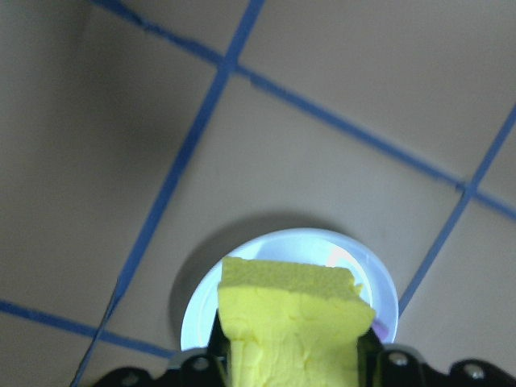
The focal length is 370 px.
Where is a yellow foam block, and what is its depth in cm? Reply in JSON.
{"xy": [294, 318], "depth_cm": 13.8}
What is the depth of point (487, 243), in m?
0.355
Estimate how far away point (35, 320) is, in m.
0.293
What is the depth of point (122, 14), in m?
0.254
